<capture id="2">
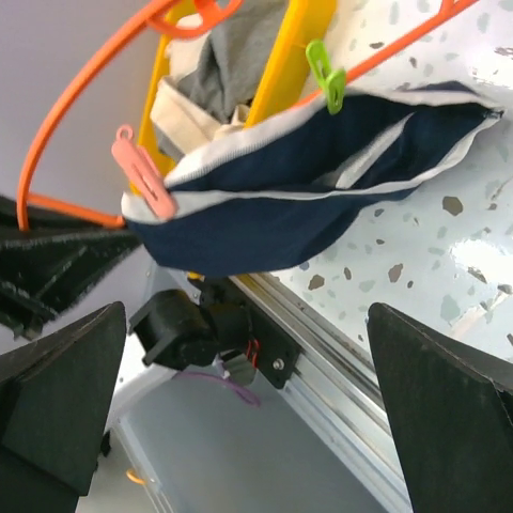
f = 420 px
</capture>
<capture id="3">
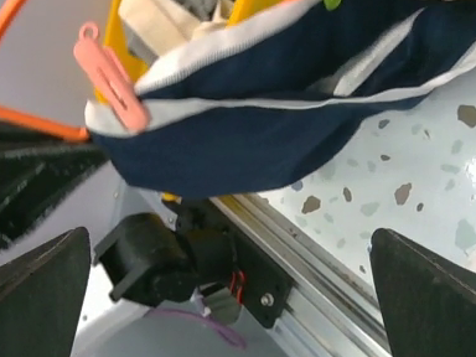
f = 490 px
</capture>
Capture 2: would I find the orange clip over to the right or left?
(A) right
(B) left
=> (B) left
